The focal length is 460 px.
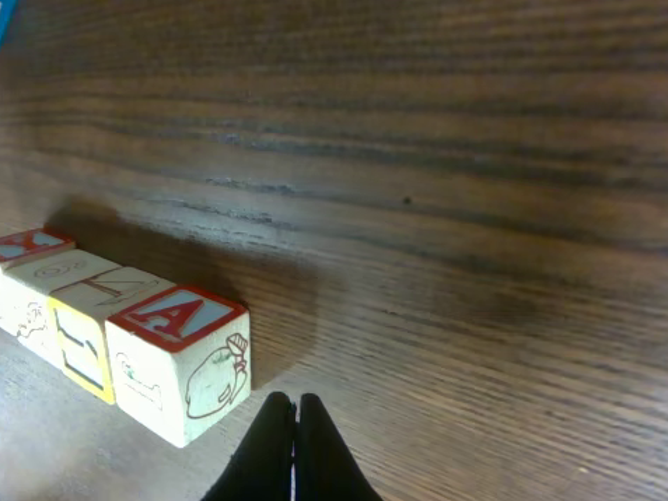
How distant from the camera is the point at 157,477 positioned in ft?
0.636

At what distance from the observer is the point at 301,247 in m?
0.116

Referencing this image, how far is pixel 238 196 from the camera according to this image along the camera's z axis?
0.122 meters

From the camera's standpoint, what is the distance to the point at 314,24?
0.319 feet

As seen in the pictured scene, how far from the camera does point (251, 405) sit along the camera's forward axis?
14.5cm

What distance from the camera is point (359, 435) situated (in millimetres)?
124

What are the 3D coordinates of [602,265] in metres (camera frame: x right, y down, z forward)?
(0.046, 0.003, 0.083)

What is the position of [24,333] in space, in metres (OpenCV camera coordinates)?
(-0.111, 0.030, 0.153)

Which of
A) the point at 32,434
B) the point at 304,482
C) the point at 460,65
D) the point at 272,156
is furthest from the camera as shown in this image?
the point at 32,434

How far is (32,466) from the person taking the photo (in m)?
0.289

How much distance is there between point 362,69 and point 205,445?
142 millimetres

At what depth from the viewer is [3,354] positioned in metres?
0.258

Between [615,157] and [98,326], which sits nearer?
[615,157]

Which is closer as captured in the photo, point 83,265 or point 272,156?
point 272,156

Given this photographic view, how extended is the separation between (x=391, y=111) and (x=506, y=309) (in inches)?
1.82

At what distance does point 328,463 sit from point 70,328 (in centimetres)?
10.4

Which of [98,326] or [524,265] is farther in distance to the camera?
[98,326]

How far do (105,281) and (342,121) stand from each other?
3.80 inches

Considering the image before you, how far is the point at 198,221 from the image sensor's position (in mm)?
134

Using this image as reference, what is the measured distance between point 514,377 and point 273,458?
55 mm

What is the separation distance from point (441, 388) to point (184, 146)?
3.71 inches

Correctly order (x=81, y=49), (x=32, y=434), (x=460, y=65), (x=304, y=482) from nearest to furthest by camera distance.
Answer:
(x=304, y=482) → (x=460, y=65) → (x=81, y=49) → (x=32, y=434)

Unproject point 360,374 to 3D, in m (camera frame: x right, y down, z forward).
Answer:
(0.006, 0.032, 0.118)
